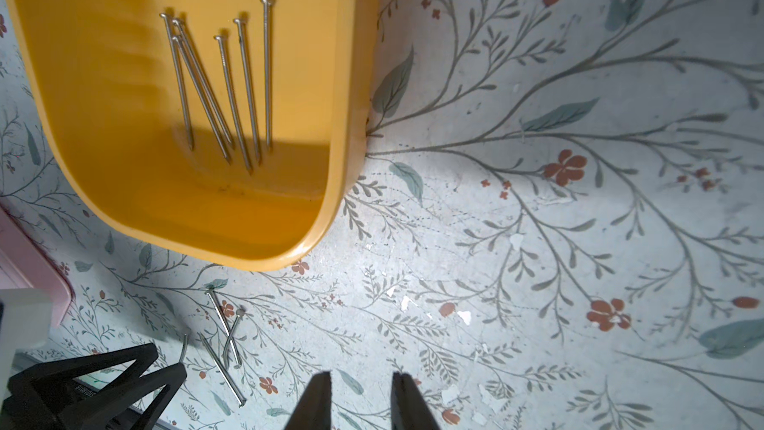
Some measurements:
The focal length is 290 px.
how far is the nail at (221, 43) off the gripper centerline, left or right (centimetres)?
left: 8.5

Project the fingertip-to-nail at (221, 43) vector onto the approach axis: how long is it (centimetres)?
12.9

